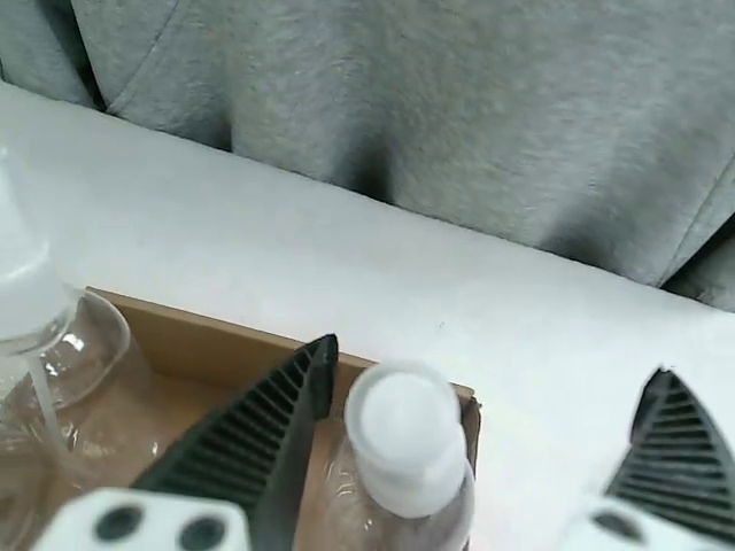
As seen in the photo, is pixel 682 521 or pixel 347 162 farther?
pixel 347 162

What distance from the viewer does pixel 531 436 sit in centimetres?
26.3

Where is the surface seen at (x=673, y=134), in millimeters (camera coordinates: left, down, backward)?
(-132, -64, -235)

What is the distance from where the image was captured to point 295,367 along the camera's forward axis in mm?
116

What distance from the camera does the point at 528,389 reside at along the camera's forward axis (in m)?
0.278

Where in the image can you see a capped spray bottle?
[404, 442]

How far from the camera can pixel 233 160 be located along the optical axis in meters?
0.324

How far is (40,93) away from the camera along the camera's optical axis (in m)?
0.329

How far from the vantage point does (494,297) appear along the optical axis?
309mm

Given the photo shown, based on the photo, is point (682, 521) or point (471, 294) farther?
point (471, 294)

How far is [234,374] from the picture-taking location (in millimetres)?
232

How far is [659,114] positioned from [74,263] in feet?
0.947

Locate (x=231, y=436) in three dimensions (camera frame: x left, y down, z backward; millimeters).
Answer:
(27, 29, -93)

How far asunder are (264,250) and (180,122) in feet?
0.334

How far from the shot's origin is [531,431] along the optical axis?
0.264 metres

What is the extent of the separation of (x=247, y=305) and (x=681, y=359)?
0.829ft

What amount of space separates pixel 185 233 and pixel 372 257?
105mm
